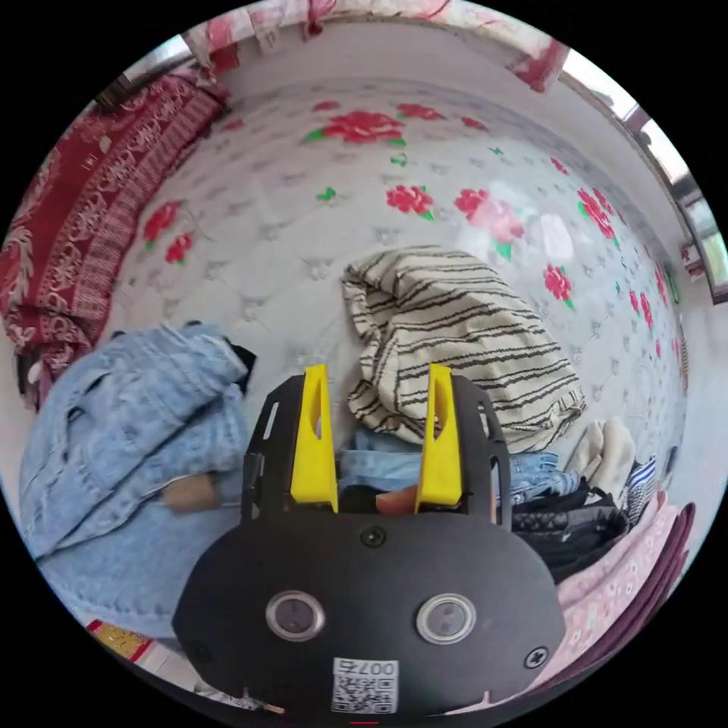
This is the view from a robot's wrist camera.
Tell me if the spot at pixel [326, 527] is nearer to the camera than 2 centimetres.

No.

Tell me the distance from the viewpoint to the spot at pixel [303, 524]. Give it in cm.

5 centimetres.

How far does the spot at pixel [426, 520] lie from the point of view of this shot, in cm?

5 centimetres.

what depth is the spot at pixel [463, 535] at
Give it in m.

0.04 metres.

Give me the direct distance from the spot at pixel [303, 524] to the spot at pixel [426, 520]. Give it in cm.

3 centimetres.

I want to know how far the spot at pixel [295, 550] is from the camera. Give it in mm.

40 millimetres.

